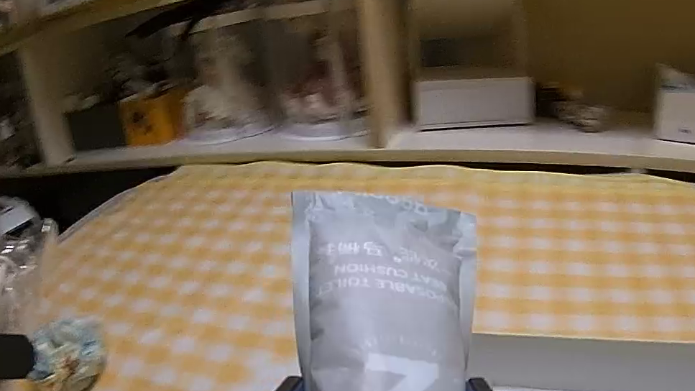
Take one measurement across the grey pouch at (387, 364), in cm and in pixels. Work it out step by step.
Actual span: about 4.1 cm
Edge pixels: (299, 362), (467, 366)
Apparent span = sqrt((467 - 299)^2 + (366 - 362)^2) = 168 px
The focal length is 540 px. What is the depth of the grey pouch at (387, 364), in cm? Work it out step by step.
Depth = focal length * actual span / apparent span = 540 * 4.1 / 168 = 13.2 cm
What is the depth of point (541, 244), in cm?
54.6
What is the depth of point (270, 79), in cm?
83.6
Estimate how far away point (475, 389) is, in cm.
12.2
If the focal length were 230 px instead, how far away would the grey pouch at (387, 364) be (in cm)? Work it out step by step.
Depth = focal length * actual span / apparent span = 230 * 4.1 / 168 = 5.6 cm
